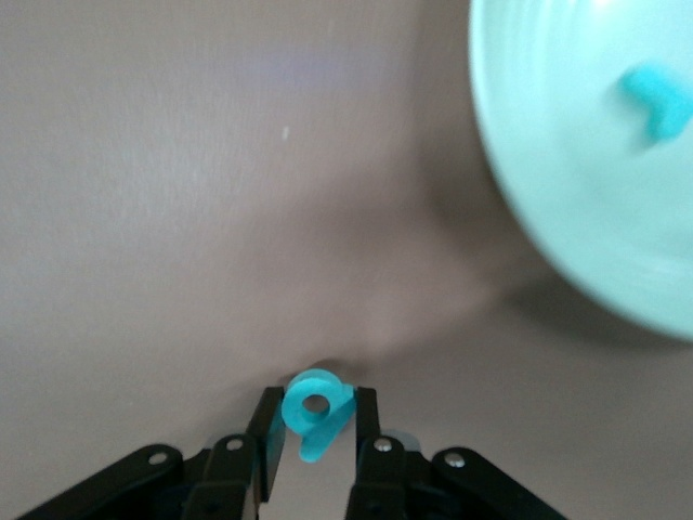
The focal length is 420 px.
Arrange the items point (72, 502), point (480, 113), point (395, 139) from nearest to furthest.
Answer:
1. point (72, 502)
2. point (480, 113)
3. point (395, 139)

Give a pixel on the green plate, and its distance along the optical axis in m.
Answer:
(563, 207), 0.147 m

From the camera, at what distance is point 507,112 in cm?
13.8

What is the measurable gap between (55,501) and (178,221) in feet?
0.315

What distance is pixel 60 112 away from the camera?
154 mm

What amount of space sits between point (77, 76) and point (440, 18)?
13.2cm

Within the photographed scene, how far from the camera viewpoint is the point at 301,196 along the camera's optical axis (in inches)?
6.23

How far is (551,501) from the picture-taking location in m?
0.182

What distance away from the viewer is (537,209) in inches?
5.46

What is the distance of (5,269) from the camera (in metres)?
0.165

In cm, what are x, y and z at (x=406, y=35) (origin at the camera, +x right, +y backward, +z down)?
(2.0, -14.6, -8.0)

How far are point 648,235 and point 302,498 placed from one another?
0.576ft

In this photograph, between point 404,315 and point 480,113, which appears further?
point 404,315

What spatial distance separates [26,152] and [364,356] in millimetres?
151

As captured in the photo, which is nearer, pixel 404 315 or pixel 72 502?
pixel 72 502

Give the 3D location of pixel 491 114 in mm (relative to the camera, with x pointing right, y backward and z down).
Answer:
(44, -131, -46)

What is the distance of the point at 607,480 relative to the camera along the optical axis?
0.589 feet

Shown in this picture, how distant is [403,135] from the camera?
0.153 m
